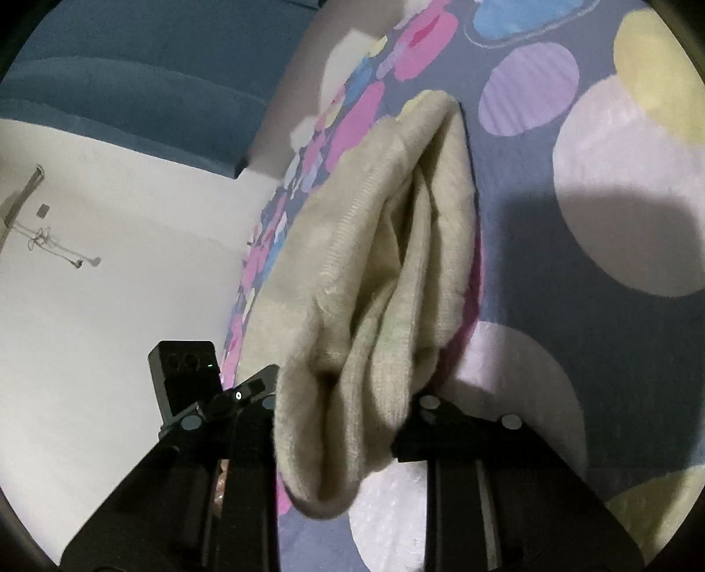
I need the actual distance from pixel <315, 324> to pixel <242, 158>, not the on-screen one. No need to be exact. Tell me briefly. The straight-line distance between pixel <315, 324> and pixel <242, 158> is 692 mm.
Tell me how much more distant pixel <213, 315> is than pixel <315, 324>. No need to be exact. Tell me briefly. The range offset of pixel <213, 315> beyond pixel <315, 324> is 1044 mm.
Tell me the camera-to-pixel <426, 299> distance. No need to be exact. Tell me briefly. From the viewpoint of this photo, pixel <426, 299> is 100 mm away.
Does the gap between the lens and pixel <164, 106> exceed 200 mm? yep
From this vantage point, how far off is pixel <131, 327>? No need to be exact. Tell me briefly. The camera sees pixel <131, 327> at a depth of 905 mm.
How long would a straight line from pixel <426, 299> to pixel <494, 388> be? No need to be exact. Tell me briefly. The 3D distance between pixel <426, 299> and pixel <494, 388> comes to 42 mm.
